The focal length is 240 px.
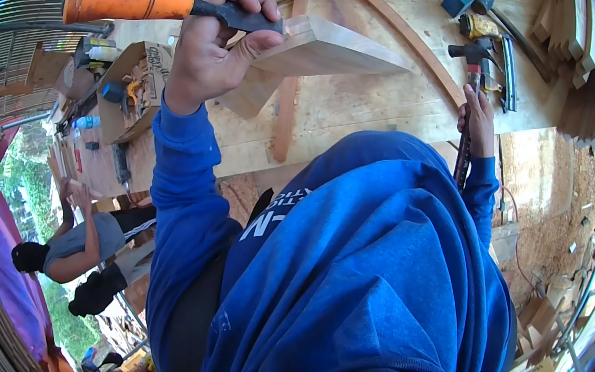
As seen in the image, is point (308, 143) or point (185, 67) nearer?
point (185, 67)

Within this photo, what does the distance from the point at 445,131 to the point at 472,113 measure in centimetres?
17.6

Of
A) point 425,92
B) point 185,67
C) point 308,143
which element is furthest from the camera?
point 308,143

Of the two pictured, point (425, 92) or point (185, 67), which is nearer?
point (185, 67)

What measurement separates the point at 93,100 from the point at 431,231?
65.96 inches

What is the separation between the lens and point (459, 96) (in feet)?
1.393

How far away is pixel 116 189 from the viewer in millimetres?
941

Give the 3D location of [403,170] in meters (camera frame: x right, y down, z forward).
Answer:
(0.131, -0.018, 0.267)

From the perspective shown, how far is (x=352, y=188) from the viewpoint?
23.1cm

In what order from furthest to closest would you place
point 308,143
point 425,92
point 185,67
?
point 308,143
point 425,92
point 185,67

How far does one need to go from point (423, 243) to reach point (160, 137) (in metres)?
0.301

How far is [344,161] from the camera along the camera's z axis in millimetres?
312

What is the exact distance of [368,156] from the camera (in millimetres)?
306

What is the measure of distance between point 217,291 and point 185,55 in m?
0.208

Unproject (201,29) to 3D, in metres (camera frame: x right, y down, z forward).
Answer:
(-0.069, -0.115, 0.134)

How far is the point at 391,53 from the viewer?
1.216 ft

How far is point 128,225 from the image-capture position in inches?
44.58

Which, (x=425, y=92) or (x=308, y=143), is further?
(x=308, y=143)

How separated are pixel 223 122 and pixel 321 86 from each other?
0.315 meters

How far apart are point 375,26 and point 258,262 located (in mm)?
587

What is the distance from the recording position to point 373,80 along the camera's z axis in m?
0.515

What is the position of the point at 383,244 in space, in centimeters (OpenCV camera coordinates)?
(7.0, 4.7, 17.8)

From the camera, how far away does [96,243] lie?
2.958ft
